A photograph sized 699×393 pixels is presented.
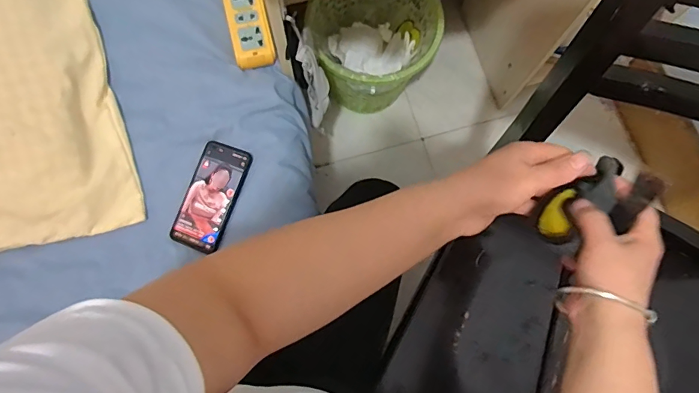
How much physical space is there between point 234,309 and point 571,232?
290 millimetres

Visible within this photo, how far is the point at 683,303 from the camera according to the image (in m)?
0.639

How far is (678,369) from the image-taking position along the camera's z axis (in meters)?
0.621

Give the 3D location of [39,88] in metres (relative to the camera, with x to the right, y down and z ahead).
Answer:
(-0.432, -0.151, 0.602)

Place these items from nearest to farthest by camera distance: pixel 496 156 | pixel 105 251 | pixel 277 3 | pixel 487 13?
pixel 496 156
pixel 277 3
pixel 105 251
pixel 487 13

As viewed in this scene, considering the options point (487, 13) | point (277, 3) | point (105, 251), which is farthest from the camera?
point (487, 13)

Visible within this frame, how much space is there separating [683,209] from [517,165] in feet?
2.911

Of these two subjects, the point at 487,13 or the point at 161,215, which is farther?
the point at 487,13

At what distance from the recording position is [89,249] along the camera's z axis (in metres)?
0.603

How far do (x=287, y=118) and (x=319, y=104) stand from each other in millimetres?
126

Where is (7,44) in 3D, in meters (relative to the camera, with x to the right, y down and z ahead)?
(-0.472, -0.210, 0.593)

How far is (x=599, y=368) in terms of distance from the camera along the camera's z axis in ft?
1.109

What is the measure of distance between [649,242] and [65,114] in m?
0.708

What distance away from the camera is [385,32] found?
1.033m

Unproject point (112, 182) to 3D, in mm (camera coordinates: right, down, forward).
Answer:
(-338, -21, 621)

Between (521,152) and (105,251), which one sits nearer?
(521,152)

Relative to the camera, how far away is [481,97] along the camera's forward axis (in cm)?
115.6

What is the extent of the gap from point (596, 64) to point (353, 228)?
0.865ft

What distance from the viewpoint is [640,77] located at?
414 millimetres

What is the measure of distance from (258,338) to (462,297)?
1.231 ft

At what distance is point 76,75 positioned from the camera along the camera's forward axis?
61.8 centimetres

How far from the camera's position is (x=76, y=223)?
60.8cm
